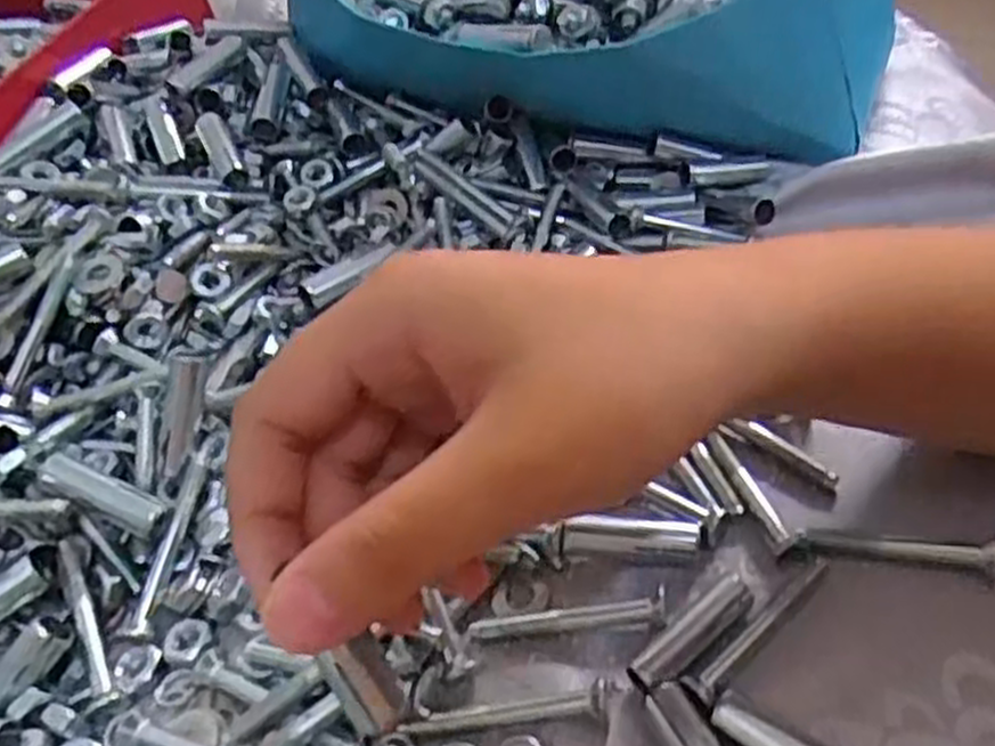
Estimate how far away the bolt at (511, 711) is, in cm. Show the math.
Endpoints: (397, 731), (616, 685)
Actual size ≈ 5.8 cm
Size in the image = √((616 - 397)² + (731 - 685)²) = 224 px
Focal length ≈ 920 px
Distance from the camera = focal length · actual size / size in the image = 920 · 5.8 / 224 = 23.8 cm
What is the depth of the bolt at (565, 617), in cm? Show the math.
Endpoints: (474, 639), (665, 605)
Actual size ≈ 5.4 cm
Size in the image = √((665 - 474)² + (639 - 605)²) = 194 px
Distance from the camera = focal length · actual size / size in the image = 920 · 5.4 / 194 = 25.6 cm
